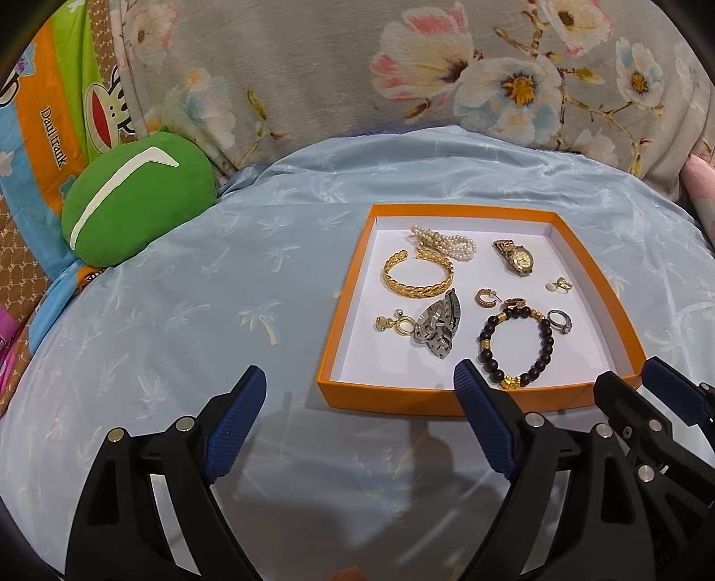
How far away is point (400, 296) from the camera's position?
212mm

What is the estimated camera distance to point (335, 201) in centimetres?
39.5

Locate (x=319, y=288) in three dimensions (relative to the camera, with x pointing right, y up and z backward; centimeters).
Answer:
(-3.3, 0.2, -23.6)

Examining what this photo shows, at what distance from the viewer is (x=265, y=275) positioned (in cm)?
26.3

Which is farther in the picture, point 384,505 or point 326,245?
point 326,245

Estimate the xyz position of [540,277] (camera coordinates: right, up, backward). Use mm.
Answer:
(163, 11, -207)

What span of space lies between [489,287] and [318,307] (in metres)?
0.141

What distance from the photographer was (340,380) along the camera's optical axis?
0.160m

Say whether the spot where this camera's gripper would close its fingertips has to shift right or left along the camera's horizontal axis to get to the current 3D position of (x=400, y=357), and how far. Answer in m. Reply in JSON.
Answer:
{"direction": "right", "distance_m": 0.027}

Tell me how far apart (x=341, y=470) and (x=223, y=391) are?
0.096 m

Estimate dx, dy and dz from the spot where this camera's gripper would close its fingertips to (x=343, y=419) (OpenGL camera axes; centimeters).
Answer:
(-0.8, -3.7, -0.9)

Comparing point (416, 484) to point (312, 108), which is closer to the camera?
point (416, 484)

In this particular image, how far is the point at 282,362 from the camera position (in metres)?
0.177

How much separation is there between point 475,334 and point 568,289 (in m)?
0.109

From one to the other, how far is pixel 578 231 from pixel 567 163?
0.191 meters

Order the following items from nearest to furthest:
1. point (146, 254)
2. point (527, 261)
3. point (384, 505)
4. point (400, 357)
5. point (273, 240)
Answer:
point (384, 505) → point (400, 357) → point (527, 261) → point (273, 240) → point (146, 254)

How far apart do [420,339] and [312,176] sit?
347 mm

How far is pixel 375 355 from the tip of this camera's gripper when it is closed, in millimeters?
45

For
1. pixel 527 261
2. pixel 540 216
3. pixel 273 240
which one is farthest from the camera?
pixel 273 240

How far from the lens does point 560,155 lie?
36.6cm

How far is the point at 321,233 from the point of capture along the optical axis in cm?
31.5

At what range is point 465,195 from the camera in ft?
1.152

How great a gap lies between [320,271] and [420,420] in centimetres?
16.6

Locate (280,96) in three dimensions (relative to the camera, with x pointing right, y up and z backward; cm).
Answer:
(-13.9, 34.7, -39.0)

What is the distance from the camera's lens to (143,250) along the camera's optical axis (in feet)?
1.190

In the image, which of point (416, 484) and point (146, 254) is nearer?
point (416, 484)

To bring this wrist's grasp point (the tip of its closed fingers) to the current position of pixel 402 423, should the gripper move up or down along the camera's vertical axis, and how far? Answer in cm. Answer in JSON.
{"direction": "down", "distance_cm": 3.6}
